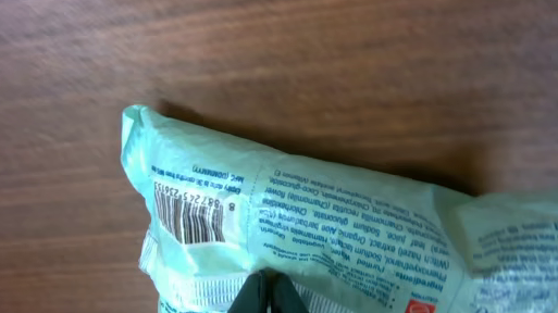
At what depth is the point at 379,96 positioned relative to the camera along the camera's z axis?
9.9 centimetres

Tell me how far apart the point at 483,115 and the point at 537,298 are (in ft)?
0.157

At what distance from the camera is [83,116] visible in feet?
0.355

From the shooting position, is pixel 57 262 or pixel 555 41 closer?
pixel 555 41

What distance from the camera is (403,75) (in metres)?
0.097

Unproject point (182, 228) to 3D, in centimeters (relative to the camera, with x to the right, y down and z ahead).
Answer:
(-2.7, 2.0, 9.7)

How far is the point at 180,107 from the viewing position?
0.105m

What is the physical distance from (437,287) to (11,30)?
13.8 cm

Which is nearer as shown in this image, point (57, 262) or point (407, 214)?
point (407, 214)

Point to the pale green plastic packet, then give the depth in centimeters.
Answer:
(361, 237), 8.9 centimeters

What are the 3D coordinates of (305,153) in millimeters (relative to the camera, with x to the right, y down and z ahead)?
(8, -1, 106)

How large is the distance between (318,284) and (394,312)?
2.1 centimetres

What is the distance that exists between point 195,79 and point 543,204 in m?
0.098

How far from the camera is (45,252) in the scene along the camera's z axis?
0.126 metres

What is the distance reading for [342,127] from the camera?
4.05 inches

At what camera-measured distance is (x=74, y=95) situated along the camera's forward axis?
4.17 inches

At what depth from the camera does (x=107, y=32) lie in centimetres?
9.9
